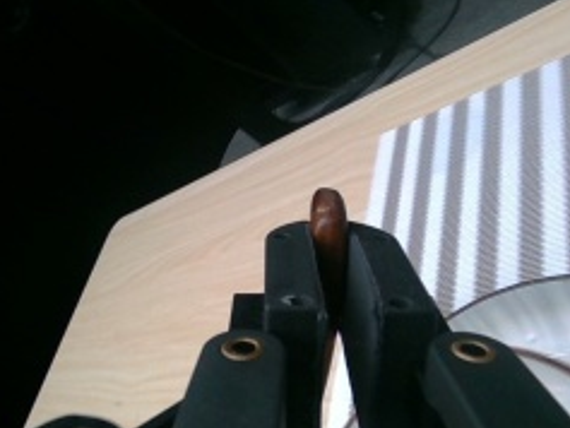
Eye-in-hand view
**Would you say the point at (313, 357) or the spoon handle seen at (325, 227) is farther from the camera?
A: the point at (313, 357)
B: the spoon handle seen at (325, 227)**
B

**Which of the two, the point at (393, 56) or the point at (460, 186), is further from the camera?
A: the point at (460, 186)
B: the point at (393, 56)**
B

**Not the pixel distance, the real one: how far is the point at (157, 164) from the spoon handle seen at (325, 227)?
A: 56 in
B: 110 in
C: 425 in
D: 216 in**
A

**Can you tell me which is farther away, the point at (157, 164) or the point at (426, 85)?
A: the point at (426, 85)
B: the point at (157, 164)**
B

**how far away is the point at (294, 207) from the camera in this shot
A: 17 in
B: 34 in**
A

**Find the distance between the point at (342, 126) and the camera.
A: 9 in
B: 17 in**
B

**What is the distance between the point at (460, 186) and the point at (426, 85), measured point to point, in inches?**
4 in

